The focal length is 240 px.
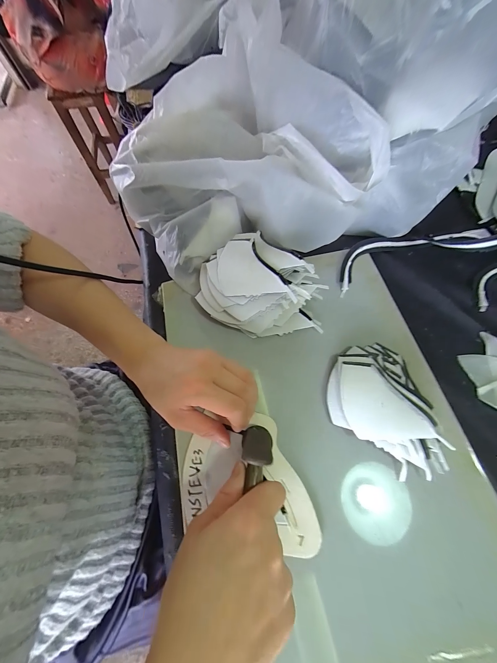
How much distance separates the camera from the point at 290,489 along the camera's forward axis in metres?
0.229

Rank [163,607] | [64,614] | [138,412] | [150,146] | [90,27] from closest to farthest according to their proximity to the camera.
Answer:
[163,607] → [64,614] → [150,146] → [138,412] → [90,27]

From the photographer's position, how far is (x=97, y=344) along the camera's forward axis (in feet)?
0.794

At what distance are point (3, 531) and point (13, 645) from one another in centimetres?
5.4

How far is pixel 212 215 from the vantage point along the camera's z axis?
30.2 centimetres

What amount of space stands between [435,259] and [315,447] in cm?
33.1

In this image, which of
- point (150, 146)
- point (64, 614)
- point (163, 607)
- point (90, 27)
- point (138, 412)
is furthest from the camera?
point (90, 27)

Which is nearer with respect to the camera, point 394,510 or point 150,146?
point 394,510

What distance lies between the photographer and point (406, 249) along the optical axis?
0.368 metres

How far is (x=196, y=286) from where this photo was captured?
0.317 m

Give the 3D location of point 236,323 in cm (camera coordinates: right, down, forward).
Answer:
(-1.3, -0.9, 27.5)

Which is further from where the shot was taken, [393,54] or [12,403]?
[393,54]

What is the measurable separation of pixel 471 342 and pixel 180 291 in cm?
37.6

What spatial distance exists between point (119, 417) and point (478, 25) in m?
0.517

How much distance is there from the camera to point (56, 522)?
154mm

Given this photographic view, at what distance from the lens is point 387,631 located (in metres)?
0.194

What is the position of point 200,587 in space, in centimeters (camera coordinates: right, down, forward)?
(-2.8, 15.1, 14.5)

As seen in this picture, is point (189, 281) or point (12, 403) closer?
point (12, 403)

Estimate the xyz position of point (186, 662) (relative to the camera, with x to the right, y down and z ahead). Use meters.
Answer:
(-0.031, 0.167, 0.124)

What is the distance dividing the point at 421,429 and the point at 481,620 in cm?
14.2

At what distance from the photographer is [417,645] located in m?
0.189

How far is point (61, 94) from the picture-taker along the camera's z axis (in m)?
0.941

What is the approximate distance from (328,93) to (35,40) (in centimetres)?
120.8
